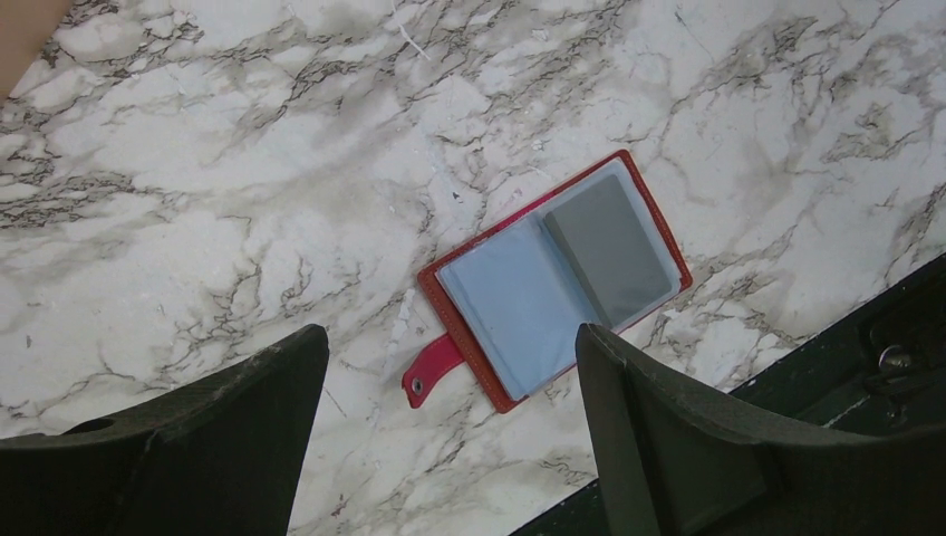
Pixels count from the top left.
The gripper stays where it is. In which sideways direction in the picture should the card holder at x=576, y=262 be moved to line up with it?
Left.
From the camera's view, does the dark grey card sit left or right of the gripper?
Right.
